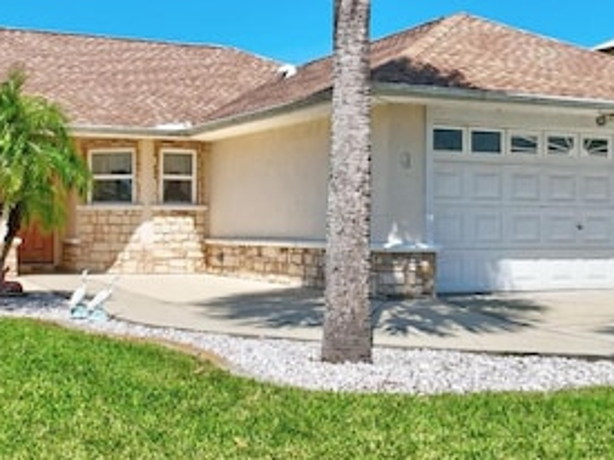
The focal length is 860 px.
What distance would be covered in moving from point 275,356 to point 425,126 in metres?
6.28

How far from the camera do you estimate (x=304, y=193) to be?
50.5 ft

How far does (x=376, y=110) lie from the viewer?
1307 centimetres

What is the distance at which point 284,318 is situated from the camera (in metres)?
11.0

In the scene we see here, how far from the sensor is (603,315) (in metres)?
11.3

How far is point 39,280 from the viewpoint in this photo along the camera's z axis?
1664cm

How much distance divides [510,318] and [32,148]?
6.47 m

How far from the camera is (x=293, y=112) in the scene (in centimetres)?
1409

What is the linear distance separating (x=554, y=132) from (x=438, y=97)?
296cm

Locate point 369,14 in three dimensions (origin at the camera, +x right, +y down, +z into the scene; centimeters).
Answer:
(57, -196, 777)

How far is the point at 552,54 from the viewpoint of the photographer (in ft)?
52.8

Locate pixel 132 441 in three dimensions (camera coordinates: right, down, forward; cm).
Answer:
(-108, 131, 537)

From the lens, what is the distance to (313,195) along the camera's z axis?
15.2 metres

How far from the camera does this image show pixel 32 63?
2015 cm

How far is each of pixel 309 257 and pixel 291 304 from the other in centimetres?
256

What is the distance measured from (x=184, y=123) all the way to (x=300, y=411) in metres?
12.9

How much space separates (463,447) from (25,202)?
7707mm

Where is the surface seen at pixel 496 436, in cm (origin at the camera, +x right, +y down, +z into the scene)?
(121, 131, 548)

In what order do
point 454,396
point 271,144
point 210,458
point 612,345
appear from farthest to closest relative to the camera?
point 271,144 → point 612,345 → point 454,396 → point 210,458

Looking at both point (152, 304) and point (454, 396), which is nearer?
point (454, 396)

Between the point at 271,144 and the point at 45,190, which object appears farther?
the point at 271,144

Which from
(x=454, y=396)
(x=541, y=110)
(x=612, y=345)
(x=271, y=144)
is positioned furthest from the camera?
(x=271, y=144)
